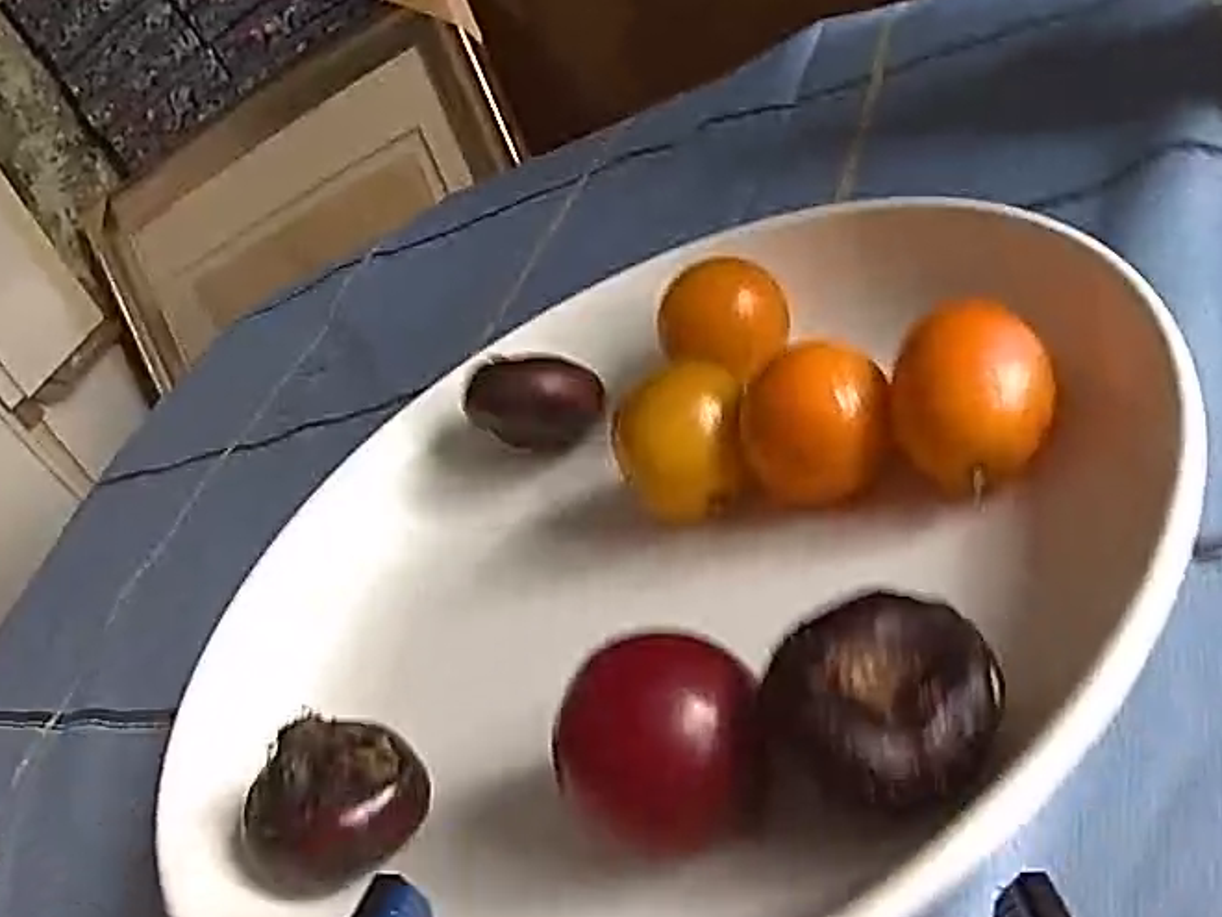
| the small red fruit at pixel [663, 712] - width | 0.04 m |
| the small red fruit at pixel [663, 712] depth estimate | 0.19 m |
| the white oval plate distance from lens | 0.32 m |
